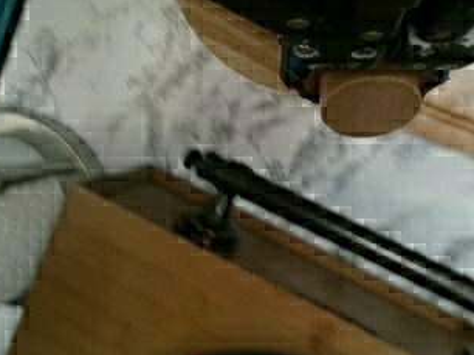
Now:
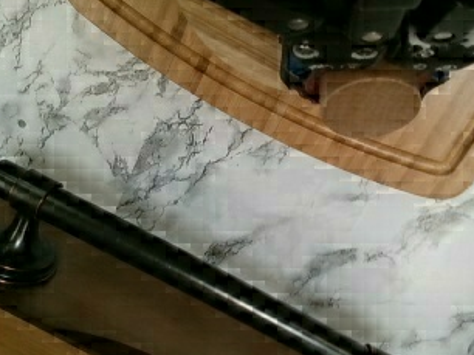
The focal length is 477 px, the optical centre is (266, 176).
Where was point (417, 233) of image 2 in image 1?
out of view
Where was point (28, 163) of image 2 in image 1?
hidden
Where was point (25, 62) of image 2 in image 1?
[204, 87]
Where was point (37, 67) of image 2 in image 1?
[214, 90]
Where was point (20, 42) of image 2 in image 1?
[202, 72]
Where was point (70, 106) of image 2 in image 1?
[238, 120]
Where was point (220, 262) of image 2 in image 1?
hidden
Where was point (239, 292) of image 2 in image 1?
[406, 256]
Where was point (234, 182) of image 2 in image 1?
[378, 178]
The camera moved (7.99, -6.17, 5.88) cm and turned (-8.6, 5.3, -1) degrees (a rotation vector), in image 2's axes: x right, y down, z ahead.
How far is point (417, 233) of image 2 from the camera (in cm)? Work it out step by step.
Same point in image 1: out of view, so can't triangulate
Estimated depth ≈ 34.0 cm
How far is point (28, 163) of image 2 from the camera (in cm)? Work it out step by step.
Same point in image 1: hidden, so can't triangulate
Estimated depth ≈ 36.6 cm
